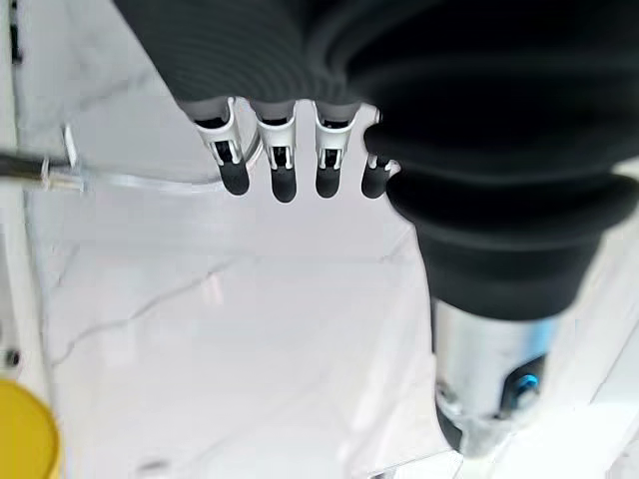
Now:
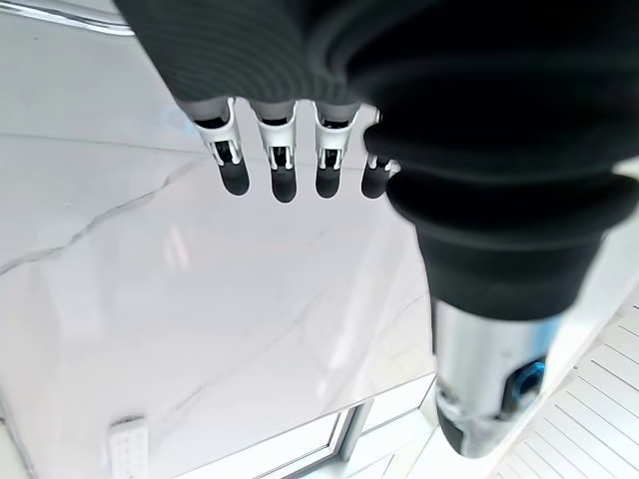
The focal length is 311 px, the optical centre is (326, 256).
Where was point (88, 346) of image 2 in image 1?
[129, 397]
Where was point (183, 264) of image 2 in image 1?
[212, 332]
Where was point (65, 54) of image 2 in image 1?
[146, 187]
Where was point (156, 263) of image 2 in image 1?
[191, 331]
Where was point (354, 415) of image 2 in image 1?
out of view
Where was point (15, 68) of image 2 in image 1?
[111, 197]
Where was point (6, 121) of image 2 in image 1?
[100, 231]
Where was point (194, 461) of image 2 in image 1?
out of view
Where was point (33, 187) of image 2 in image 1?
[111, 274]
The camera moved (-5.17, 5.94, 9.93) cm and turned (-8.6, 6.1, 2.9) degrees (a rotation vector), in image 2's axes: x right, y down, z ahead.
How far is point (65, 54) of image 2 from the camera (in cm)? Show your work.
Match in image 1: (146, 187)
Lens distortion: small
Corrected for the turn = (146, 187) rotated by (8.6, -6.1, -2.9) degrees = (84, 140)
Shift in y = 140 - 54 = 86 px
Pixels from centre = 140 - 256 = -116 px
Depth = (focal length * move down - pixels from centre * move ahead) / shift = (311 * 5.94 - (-116) * 9.93) / 86 = (1847.34 - (-1151.88)) / 86 = 2999.22 / 86 = 34.9 cm
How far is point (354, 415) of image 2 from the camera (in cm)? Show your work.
Match in image 1: out of view, so can't triangulate
Estimated depth: about 165.7 cm
